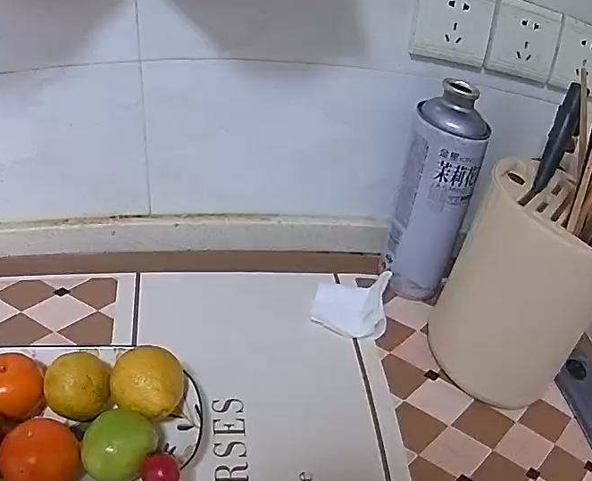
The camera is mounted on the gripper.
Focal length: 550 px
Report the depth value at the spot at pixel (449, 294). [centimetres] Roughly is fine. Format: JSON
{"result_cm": 54}

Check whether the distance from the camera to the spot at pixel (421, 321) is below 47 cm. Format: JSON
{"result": false}

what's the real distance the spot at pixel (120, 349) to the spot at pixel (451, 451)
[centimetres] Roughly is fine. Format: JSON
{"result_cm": 32}

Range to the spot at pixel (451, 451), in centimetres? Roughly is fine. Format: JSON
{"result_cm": 47}

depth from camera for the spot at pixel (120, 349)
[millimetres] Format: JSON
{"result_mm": 473}

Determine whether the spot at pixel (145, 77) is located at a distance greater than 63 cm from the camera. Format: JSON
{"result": false}

